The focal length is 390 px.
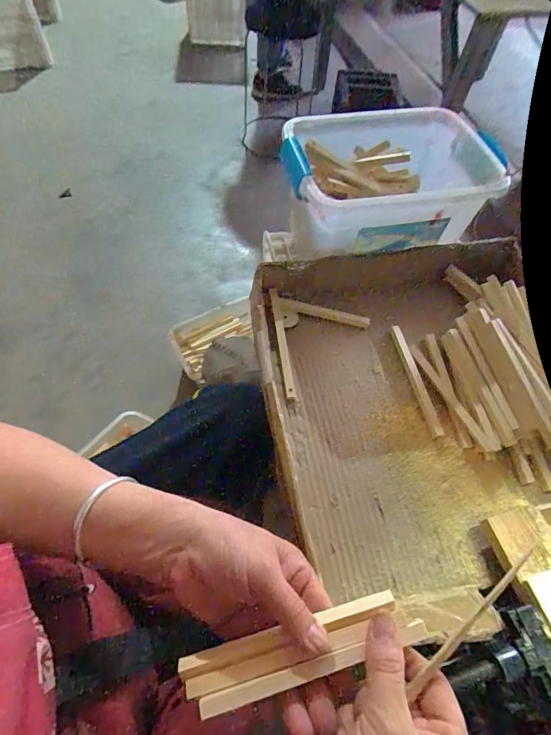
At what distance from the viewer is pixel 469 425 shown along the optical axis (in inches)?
18.41

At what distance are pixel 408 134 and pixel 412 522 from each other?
54.8cm

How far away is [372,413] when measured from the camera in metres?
0.479

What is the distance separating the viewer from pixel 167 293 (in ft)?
4.461

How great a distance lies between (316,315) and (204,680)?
0.416 meters

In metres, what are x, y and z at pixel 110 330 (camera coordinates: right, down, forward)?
(-0.538, -0.119, 1.269)

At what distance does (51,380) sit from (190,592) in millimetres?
1094

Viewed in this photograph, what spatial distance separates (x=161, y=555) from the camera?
28.9 cm

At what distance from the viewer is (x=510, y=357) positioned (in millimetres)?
473

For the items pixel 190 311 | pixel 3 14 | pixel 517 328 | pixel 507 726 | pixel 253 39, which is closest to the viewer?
pixel 507 726

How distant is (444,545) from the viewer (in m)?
0.414

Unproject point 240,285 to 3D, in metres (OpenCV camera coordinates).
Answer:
(-0.127, -0.298, 1.408)

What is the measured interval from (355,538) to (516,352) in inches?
11.67

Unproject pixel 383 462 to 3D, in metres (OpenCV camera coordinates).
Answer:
(0.124, 0.109, 0.448)

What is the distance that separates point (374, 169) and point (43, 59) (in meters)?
2.175

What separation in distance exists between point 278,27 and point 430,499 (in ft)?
8.628

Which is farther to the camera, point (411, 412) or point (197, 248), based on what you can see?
point (197, 248)

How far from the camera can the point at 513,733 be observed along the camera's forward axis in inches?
15.24

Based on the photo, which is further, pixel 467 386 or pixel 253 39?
pixel 253 39

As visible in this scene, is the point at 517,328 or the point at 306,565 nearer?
the point at 306,565

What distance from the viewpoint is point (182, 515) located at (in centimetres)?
30.0

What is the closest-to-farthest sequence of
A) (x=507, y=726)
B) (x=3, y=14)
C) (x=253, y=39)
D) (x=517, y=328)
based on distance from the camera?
(x=507, y=726) < (x=517, y=328) < (x=3, y=14) < (x=253, y=39)

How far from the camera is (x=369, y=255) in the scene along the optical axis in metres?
0.546
